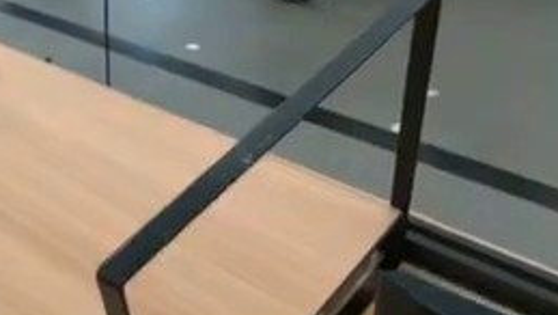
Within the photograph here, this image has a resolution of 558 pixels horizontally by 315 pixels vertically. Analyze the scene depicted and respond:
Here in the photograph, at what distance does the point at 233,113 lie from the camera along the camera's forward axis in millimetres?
1970

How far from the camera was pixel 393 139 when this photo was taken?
6.104 ft

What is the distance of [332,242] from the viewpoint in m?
0.393

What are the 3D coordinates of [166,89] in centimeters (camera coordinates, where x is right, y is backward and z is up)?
(-33.8, -206.7, 20.3)

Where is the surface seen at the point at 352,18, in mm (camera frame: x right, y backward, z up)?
(217, -2331, 441)

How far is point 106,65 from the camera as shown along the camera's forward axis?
2.185 m

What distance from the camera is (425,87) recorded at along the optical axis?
14.07 inches

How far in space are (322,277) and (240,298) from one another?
45mm

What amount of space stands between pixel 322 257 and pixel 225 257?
5.1cm

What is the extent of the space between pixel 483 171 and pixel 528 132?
0.637 ft

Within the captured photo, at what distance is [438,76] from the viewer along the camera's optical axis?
2076 mm

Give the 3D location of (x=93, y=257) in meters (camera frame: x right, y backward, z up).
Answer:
(-0.105, -0.381, -0.057)

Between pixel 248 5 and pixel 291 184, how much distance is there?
208.0cm

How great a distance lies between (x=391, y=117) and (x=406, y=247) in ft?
5.007

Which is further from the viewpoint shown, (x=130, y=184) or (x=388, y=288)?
(x=130, y=184)

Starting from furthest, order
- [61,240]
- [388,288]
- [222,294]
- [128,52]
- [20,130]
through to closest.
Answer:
[128,52]
[20,130]
[61,240]
[222,294]
[388,288]

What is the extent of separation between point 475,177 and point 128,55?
111.1 centimetres

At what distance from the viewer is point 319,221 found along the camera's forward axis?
40.4cm

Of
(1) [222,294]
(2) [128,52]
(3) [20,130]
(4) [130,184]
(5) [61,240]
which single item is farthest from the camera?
(2) [128,52]

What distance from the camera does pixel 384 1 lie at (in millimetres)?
2400

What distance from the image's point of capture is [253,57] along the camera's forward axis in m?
2.181

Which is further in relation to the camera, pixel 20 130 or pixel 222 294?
pixel 20 130
